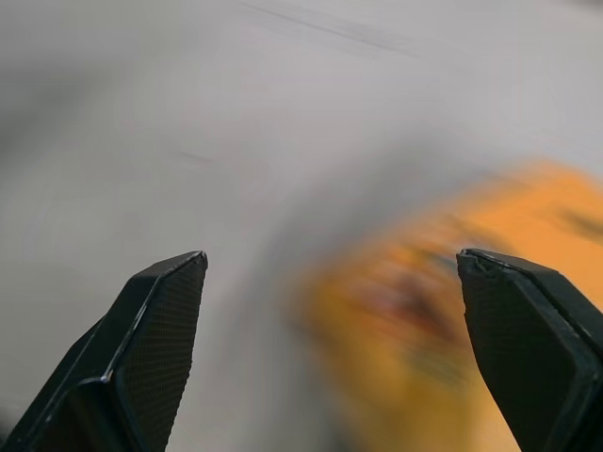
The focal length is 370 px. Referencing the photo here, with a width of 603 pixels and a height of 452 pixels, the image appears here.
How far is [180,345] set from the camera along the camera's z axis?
8.2 centimetres

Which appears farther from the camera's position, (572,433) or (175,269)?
(175,269)

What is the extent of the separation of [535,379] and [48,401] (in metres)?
0.082

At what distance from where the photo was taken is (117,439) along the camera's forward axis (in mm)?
60

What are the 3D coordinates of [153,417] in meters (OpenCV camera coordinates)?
(-0.026, 0.035, 0.067)

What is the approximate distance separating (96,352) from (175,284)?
0.023 meters

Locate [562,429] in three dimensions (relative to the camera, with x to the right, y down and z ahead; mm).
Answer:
(44, 34, 61)

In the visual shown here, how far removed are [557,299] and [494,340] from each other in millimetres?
19

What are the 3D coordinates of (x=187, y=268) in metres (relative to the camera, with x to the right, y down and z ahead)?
(-0.026, 0.010, 0.088)

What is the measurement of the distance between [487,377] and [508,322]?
0.056 ft

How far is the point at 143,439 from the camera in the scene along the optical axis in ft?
0.210

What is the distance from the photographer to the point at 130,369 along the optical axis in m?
0.061

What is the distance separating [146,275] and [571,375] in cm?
7.9

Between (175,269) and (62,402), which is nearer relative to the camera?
(62,402)

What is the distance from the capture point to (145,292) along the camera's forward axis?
0.072 m

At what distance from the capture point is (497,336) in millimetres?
81

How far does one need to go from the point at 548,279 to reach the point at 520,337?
1.3 centimetres

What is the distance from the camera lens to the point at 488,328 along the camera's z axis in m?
0.085

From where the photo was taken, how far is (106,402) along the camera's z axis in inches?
2.28

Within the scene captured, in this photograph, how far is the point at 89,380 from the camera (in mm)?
57
